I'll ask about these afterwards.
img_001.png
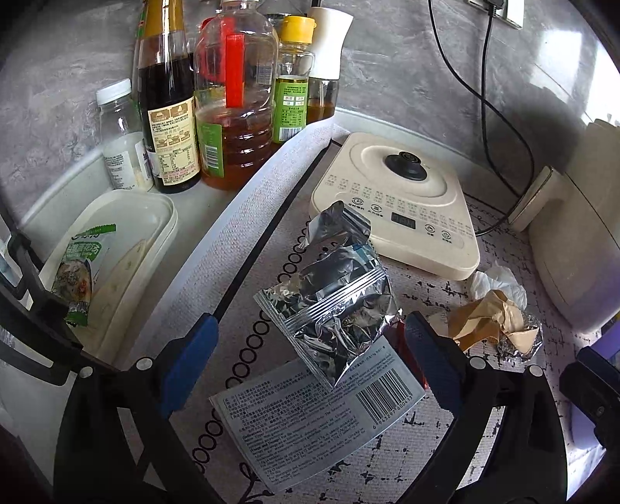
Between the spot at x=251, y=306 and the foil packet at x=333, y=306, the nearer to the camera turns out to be the foil packet at x=333, y=306.
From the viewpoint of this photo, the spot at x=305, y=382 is 0.111 m away.
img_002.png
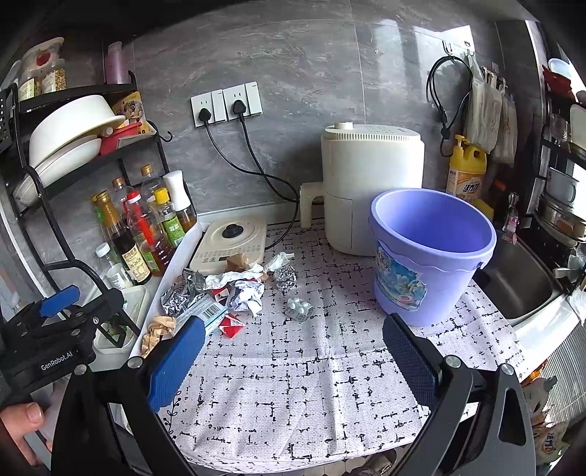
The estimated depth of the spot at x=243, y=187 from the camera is 0.595 m.
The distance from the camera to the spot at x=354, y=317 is 0.349 m.
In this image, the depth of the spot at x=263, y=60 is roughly 0.392 m.
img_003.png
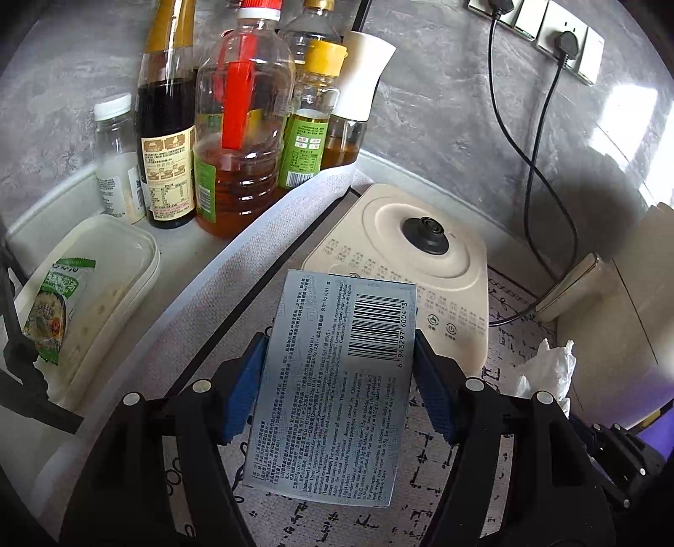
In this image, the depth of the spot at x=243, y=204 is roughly 0.212 m.
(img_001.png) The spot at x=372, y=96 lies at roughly 0.298 m from the camera.
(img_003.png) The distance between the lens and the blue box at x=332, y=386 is 0.098 m.
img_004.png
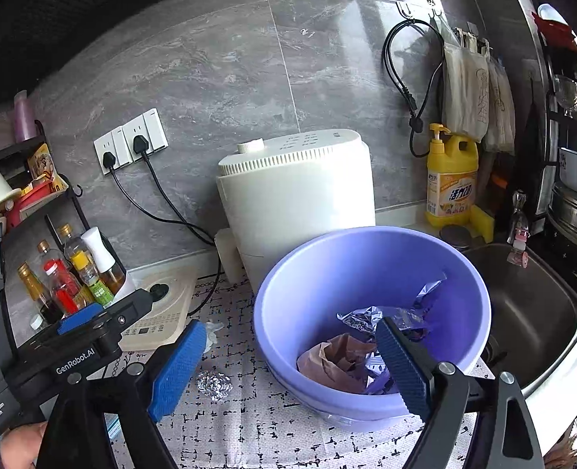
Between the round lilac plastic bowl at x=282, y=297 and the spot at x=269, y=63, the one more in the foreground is the round lilac plastic bowl at x=282, y=297.
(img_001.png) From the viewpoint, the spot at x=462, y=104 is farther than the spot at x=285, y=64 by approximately 0.046 m.
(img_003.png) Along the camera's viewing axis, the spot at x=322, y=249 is 0.214 m out.
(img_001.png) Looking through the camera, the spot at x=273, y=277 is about 0.179 m away.
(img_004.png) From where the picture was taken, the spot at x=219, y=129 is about 0.422 m away.
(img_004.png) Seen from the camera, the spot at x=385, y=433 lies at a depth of 0.183 m.
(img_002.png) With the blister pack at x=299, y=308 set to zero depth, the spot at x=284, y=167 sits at 0.214 m.
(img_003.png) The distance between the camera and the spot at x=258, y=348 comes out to 0.103 m.
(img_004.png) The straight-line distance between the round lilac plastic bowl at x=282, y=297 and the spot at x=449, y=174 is 0.447 m.
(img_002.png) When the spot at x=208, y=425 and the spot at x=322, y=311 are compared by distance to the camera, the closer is the spot at x=208, y=425.
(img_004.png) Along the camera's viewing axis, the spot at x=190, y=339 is 0.094 m out.
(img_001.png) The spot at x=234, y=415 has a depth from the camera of 0.094 m.
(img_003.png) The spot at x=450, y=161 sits 0.293 m from the camera.
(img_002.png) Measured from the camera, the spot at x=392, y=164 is 0.331 m away.
